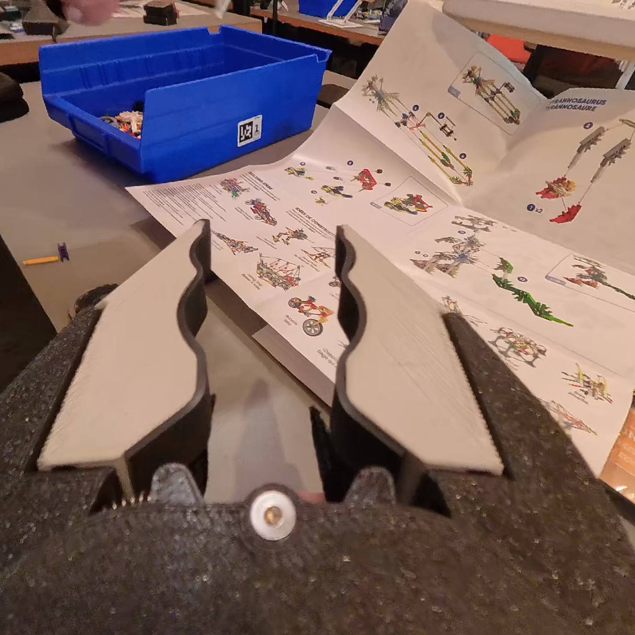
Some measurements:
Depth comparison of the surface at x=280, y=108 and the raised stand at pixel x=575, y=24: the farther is the surface at x=280, y=108.
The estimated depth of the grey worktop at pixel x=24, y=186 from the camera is 36 cm.
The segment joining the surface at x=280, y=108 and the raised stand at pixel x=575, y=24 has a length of 29 cm.
